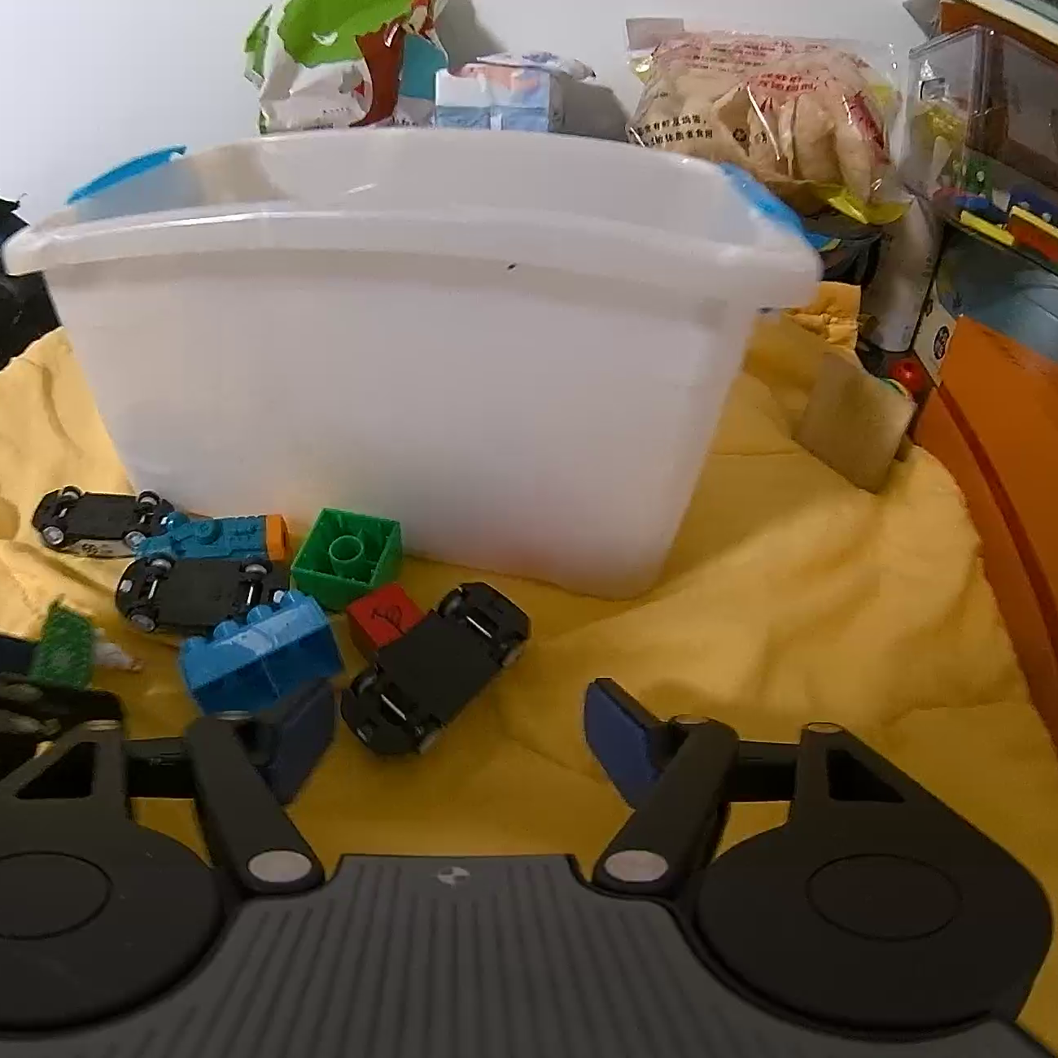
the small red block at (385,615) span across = 23 millimetres
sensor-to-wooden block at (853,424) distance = 277 millimetres
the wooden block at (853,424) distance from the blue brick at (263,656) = 308 millimetres
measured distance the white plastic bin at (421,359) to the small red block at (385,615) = 83 millimetres
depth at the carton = 405 millimetres
